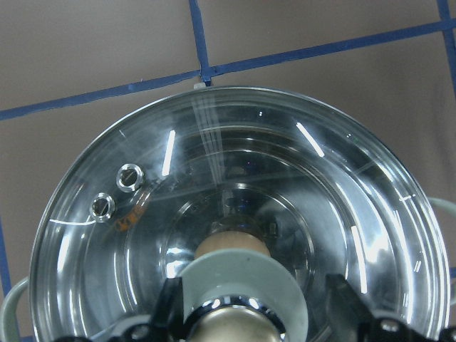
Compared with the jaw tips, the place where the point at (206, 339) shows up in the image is lower.
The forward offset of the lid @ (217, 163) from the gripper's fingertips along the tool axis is 7 centimetres.
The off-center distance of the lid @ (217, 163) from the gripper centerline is 2 centimetres left.
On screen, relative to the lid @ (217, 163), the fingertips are lower.
